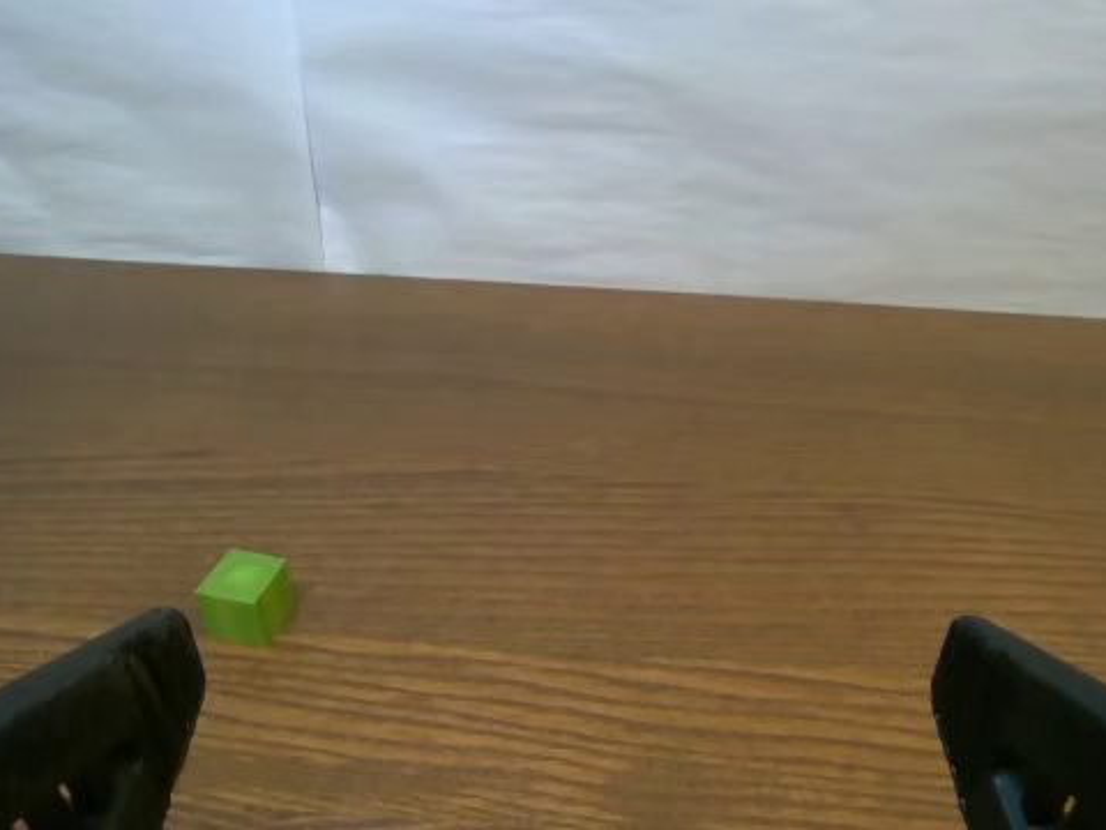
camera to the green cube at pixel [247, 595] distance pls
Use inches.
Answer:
12 in
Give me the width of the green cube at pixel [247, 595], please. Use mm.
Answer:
39 mm
